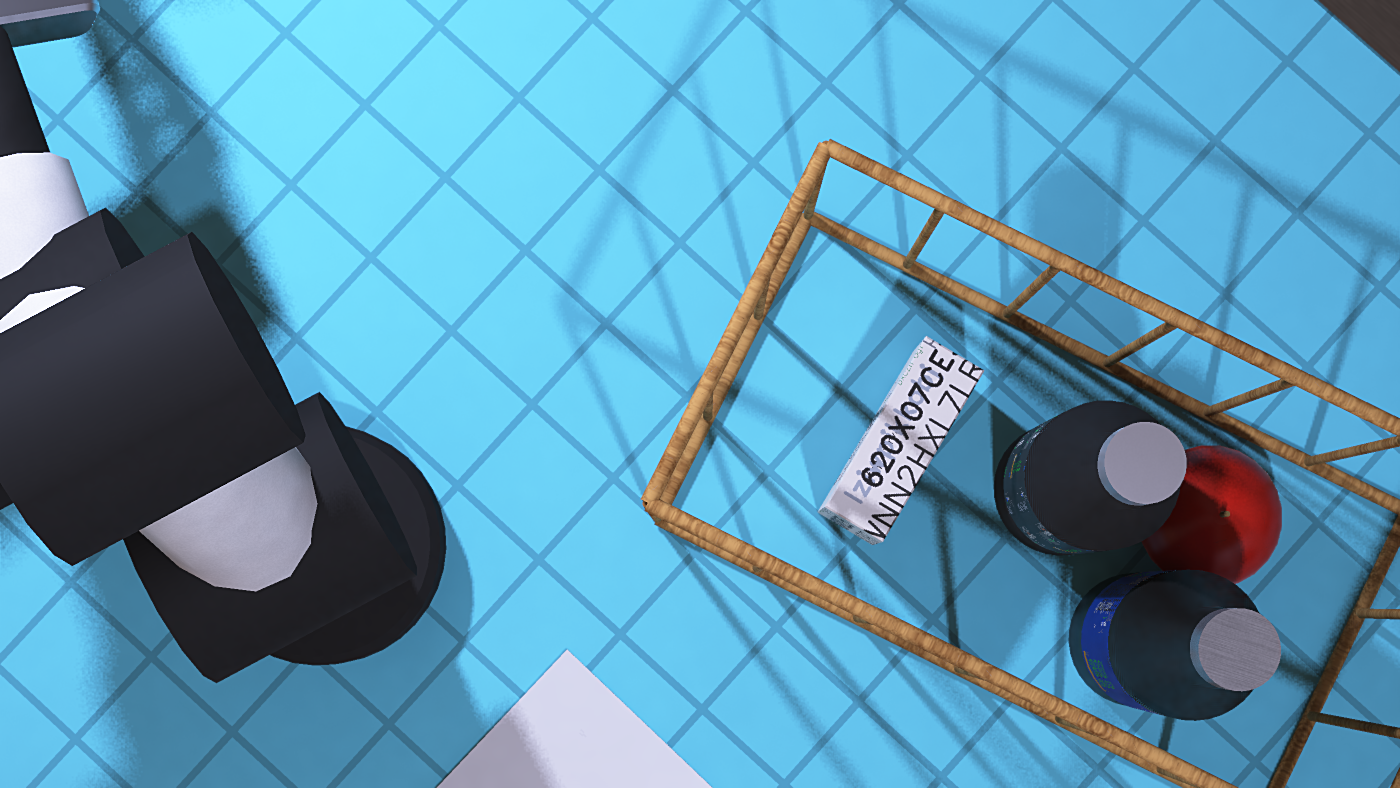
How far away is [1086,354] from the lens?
3.852ft

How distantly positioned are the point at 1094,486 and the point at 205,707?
431 millimetres

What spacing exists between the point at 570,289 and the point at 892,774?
0.263 metres

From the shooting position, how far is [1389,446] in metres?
1.026

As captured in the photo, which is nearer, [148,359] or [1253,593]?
[148,359]

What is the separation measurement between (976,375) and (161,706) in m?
0.395

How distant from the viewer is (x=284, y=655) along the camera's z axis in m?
1.139

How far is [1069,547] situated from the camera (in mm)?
1074

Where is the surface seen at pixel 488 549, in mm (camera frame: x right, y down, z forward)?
(-96, 70, 1175)

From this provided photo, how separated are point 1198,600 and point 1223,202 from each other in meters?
0.254

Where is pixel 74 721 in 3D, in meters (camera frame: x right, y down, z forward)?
(-0.282, 0.148, 1.170)

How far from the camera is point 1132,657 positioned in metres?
1.023

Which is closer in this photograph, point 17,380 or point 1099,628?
point 17,380

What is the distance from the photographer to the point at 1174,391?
1173 millimetres

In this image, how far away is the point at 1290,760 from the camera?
1159mm

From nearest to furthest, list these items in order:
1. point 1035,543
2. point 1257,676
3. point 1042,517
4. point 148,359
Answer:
1. point 148,359
2. point 1257,676
3. point 1042,517
4. point 1035,543

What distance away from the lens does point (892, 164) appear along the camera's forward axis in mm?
1189

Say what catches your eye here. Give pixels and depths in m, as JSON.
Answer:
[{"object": "bottle", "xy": [1172, 643], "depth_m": 0.990}]
